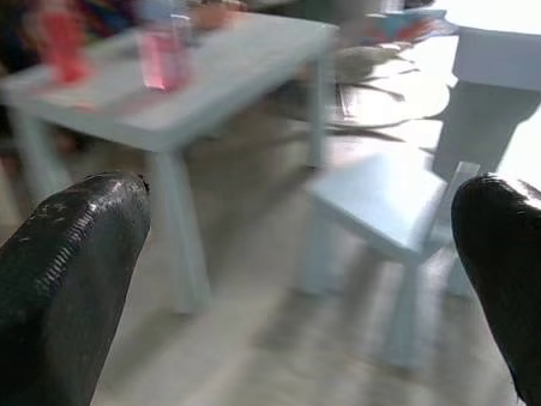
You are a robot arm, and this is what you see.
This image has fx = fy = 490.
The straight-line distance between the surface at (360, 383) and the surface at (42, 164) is 85.0 centimetres.
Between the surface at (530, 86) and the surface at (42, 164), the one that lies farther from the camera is the surface at (42, 164).
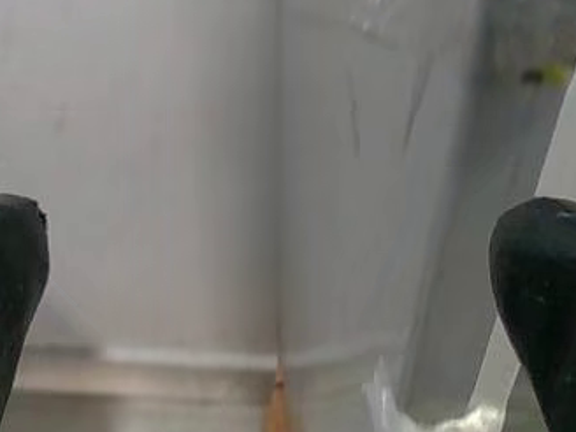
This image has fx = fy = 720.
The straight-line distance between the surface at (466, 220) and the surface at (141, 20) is 51.2 centimetres.
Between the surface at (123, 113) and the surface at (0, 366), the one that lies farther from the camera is the surface at (123, 113).
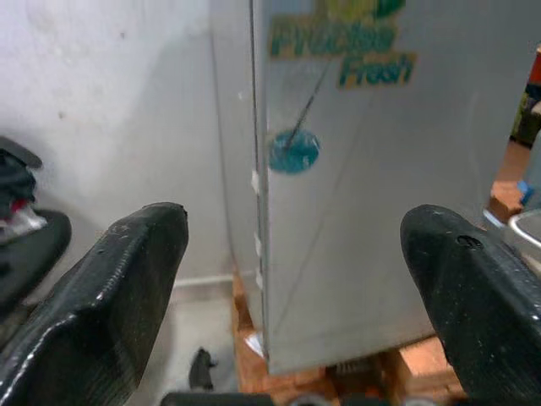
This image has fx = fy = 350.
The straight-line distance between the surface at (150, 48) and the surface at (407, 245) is 88.6 centimetres.
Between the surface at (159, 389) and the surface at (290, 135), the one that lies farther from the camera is the surface at (159, 389).
